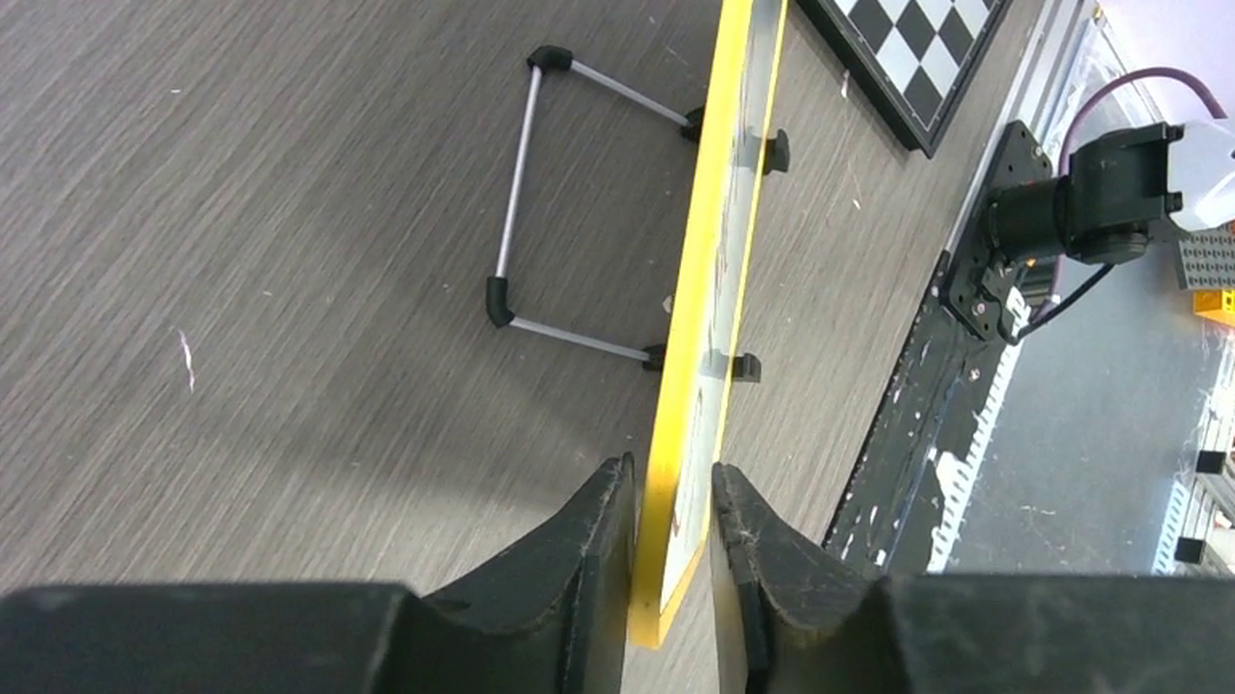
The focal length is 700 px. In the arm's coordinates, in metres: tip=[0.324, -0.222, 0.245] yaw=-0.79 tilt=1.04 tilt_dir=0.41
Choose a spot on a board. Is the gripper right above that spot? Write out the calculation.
Board: at (692, 354)
Where the gripper would land: (669, 473)
Error right in the image: about 0.003 m
Error up in the image: about 0.025 m
Image right, in the arm's axes = (cos(yaw), sin(yaw)) = (cos(-0.79), sin(-0.79)) = (0.704, -0.710)
Image up, in the arm's axes = (-sin(yaw), cos(yaw)) = (0.710, 0.704)
Move = error right * image right + error up * image up = 0.003 * (0.704, -0.710) + 0.025 * (0.710, 0.704) = (0.020, 0.015) m
Goal = tip + move = (0.324, -0.222) + (0.020, 0.015) = (0.344, -0.207) m
Length of the move = sqrt(0.020^2 + 0.015^2) = 0.025 m
Lined up (within 0.02 m)? 0.025 >= 0.02, so no
